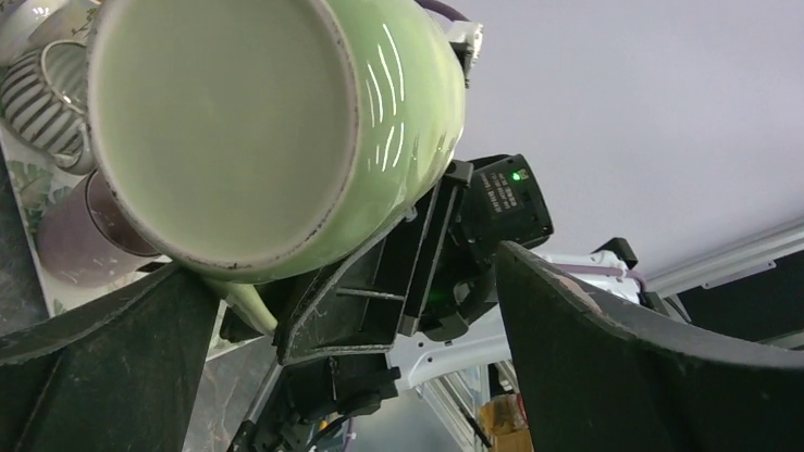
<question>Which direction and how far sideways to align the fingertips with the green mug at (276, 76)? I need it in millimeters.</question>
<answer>left 16 mm</answer>
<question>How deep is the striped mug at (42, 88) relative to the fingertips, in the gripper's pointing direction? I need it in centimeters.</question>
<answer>23.6 cm</answer>
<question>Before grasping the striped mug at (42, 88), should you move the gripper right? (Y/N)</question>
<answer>N</answer>
